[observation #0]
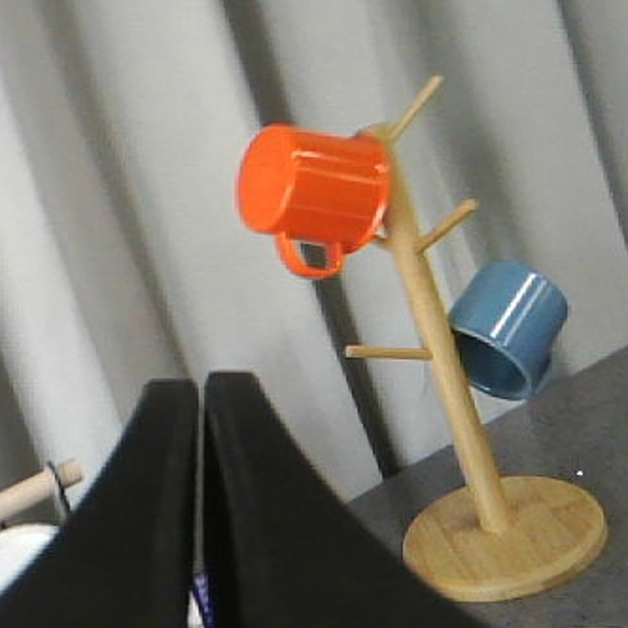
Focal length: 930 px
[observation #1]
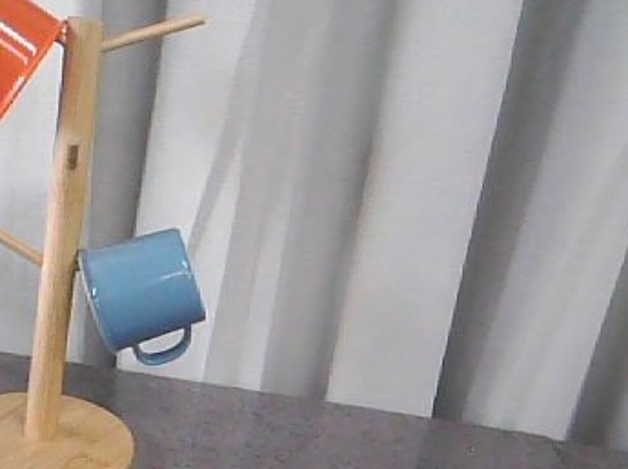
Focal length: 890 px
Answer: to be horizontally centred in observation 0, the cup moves left.
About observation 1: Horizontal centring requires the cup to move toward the right.
